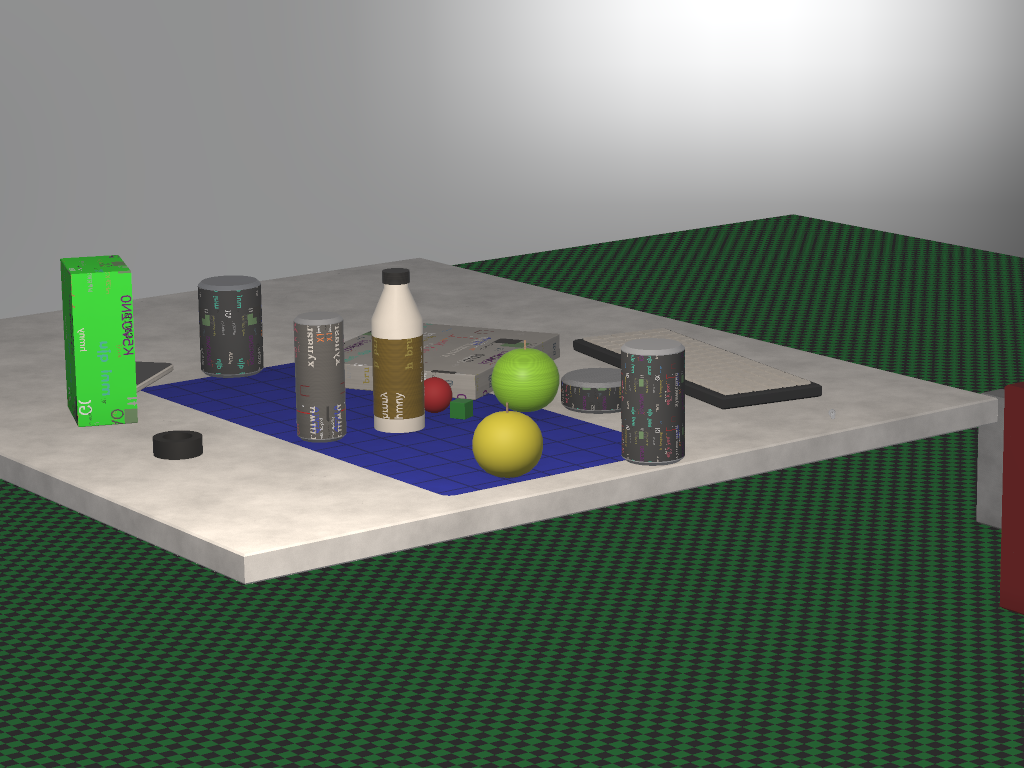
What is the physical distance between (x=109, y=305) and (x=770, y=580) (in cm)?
253.1

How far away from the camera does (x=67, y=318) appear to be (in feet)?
10.678

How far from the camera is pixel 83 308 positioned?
320.1 centimetres

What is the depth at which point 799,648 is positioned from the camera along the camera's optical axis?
5120 millimetres

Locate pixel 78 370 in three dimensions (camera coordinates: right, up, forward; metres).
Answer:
(-0.474, 0.015, 3.214)

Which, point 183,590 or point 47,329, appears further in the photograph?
point 183,590

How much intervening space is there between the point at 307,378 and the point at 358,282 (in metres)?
0.904

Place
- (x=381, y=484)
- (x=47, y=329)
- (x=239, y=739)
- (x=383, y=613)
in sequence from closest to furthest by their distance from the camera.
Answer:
(x=381, y=484)
(x=47, y=329)
(x=239, y=739)
(x=383, y=613)

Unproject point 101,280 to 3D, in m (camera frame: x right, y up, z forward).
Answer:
(-0.447, 0.113, 3.199)

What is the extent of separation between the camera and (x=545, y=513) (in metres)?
2.938

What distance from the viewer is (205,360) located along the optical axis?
11.354 ft

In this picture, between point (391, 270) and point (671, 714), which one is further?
point (671, 714)

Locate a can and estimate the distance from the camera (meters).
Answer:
(653, 401), 3.006 meters

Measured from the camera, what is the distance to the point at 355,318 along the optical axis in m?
3.782

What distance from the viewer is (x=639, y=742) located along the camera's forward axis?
15.316 feet

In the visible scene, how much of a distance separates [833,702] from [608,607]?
0.646 m

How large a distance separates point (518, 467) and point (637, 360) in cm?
16.8

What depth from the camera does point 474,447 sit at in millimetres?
2975
